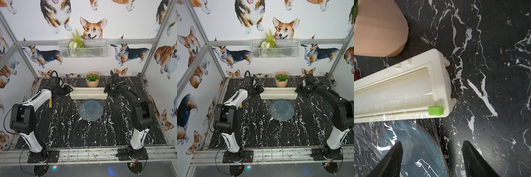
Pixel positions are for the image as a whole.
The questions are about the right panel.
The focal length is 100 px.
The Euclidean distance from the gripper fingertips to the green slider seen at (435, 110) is 4.9 centimeters.
